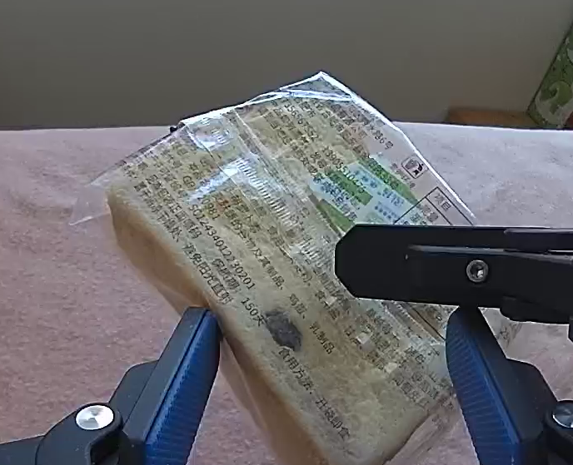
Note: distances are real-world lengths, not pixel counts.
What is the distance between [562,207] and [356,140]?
26.3cm

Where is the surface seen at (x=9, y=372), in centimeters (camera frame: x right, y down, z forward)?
(-11.6, 6.0, 18.6)

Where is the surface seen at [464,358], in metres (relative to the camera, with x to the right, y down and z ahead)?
(0.035, 0.026, 0.097)

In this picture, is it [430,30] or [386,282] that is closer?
[386,282]

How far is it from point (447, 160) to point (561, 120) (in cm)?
72.0

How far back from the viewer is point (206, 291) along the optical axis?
0.381 feet

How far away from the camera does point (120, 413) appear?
8.0 cm

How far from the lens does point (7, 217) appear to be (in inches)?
9.37

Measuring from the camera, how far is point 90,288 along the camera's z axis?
224 mm

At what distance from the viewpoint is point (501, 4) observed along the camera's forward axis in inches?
30.06

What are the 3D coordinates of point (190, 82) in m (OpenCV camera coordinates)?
(-0.144, -0.218, 0.722)

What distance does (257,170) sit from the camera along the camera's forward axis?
0.449 feet

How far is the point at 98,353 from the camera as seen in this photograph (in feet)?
0.669

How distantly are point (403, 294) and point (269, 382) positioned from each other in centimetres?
3.5

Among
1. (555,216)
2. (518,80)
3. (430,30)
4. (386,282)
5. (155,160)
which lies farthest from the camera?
(518,80)

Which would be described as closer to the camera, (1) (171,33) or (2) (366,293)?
(2) (366,293)

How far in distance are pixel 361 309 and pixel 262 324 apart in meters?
0.025

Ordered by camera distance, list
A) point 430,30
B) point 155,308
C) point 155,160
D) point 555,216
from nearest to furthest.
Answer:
point 155,160
point 155,308
point 555,216
point 430,30

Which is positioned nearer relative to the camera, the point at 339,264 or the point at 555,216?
the point at 339,264

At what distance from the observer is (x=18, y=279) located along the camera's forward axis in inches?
8.52

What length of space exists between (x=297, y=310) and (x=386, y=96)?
79.4 centimetres

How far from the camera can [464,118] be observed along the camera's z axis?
36.09 inches

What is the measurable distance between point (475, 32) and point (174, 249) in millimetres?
842
